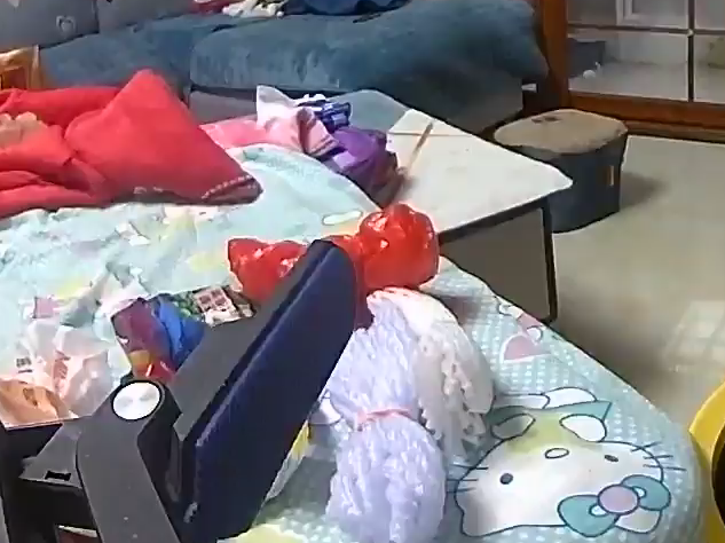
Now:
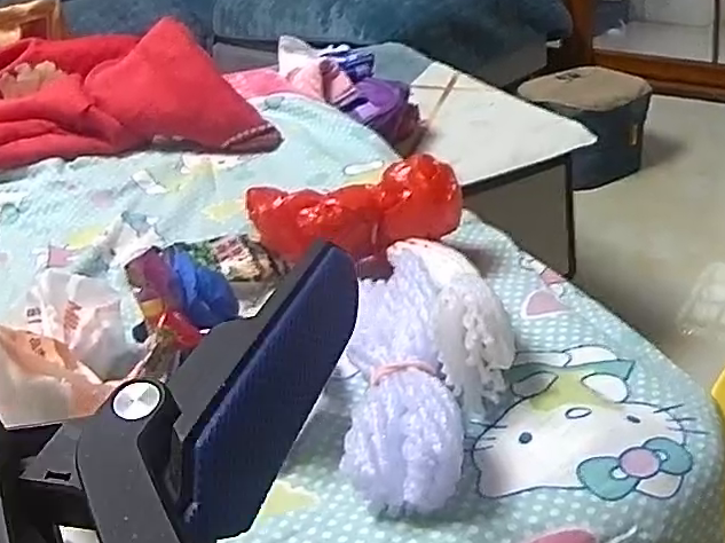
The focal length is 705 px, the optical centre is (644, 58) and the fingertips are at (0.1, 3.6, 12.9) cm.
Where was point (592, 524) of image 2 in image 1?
out of view
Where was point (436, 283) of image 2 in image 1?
[415, 331]
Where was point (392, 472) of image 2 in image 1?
[377, 514]
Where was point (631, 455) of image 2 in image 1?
[610, 492]
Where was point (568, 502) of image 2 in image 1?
[550, 539]
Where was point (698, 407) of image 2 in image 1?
[675, 444]
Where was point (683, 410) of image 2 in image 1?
[659, 448]
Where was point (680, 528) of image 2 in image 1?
out of view
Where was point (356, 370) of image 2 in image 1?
[340, 417]
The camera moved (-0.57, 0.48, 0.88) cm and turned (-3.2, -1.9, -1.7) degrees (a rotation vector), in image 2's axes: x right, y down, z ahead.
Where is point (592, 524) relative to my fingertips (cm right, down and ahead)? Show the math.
In image 1: out of view, so can't triangulate
Depth by eye ~ 22.8 cm
Right of the camera ~ -2.0 cm
Down from the camera ~ 18.0 cm
From the fingertips = (right, down, depth) - fingertips = (-2.0, 18.0, 22.8) - (0.1, 3.6, 12.9) = (-2.1, 14.4, 9.9) cm
Is that point where the fingertips would close? no
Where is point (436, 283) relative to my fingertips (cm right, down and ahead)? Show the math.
In image 1: (415, 331)
Lens distortion: too large to triangulate
Depth by eye ~ 34.4 cm
Right of the camera ~ -10.9 cm
Down from the camera ~ 11.8 cm
From the fingertips = (right, down, depth) - fingertips = (-10.9, 11.8, 34.4) - (0.1, 3.6, 12.9) = (-11.0, 8.2, 21.5) cm
Is that point where the fingertips would close? no
